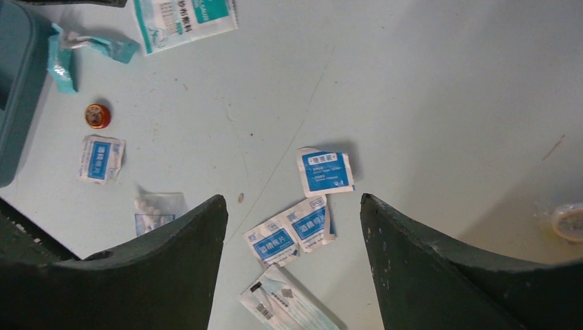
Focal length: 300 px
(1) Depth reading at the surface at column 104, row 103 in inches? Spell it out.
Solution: twelve inches
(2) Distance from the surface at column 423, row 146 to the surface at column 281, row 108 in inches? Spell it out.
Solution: five inches
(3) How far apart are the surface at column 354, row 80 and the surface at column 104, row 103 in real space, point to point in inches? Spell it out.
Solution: ten inches
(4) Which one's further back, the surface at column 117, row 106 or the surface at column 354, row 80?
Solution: the surface at column 117, row 106
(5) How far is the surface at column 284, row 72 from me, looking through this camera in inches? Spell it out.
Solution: eleven inches
